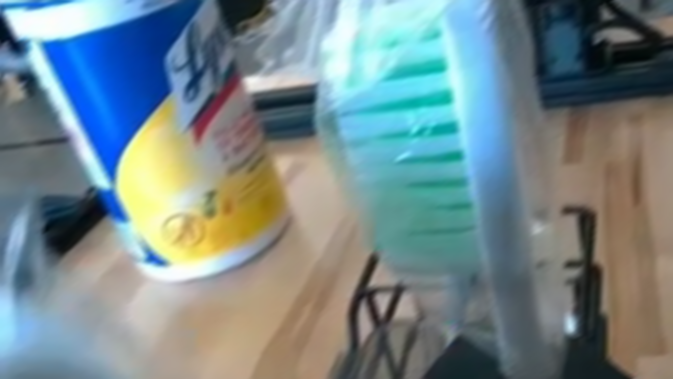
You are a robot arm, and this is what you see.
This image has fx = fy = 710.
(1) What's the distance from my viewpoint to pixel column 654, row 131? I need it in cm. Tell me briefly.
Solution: That's 46.9 centimeters.
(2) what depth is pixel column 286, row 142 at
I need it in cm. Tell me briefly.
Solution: Close to 64.1 centimeters.
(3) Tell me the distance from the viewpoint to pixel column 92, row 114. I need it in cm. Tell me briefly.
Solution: Pixel column 92, row 114 sits about 42.0 centimeters away.
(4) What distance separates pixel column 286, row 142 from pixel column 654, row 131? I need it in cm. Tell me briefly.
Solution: The distance is about 31.4 centimeters.
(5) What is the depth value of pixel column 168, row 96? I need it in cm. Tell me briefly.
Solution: About 41.4 centimeters from the camera.
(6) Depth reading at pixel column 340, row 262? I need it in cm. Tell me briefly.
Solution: The camera is 43.8 centimeters from pixel column 340, row 262.
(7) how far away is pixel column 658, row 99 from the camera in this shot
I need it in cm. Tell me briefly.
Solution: Looks like 51.2 centimeters.
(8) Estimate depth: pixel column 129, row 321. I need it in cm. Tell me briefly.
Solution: Around 44.9 centimeters.
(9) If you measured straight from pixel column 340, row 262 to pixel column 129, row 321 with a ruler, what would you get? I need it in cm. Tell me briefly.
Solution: About 13.3 centimeters.
